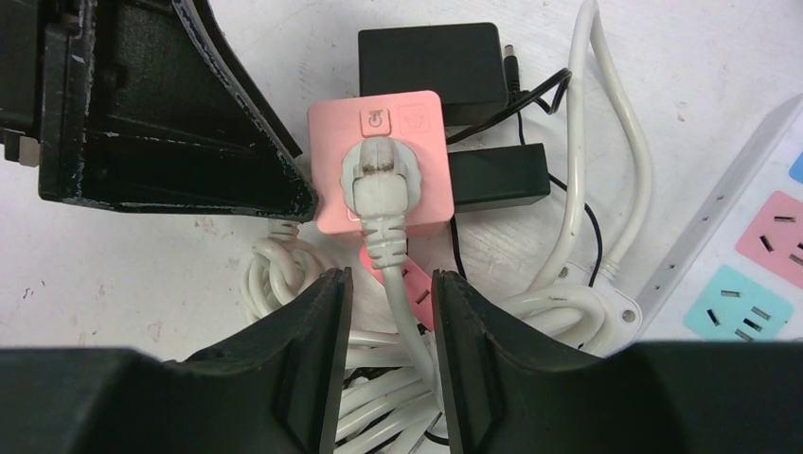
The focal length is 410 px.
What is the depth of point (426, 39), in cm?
20.2
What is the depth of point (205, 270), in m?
0.274
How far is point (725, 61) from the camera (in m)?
0.227
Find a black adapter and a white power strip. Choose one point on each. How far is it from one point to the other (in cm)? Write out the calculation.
Black adapter: pixel (441, 59), depth ≈ 19.9 cm
White power strip: pixel (723, 290), depth ≈ 18.9 cm
Difference across the image ≈ 17.2 cm
Depth difference = 19.9 − 18.9 = 1.0 cm
Straight-line distance = √(difference across the image² + depth difference²) = √(17.2² + 1.0²) = 17.2 cm
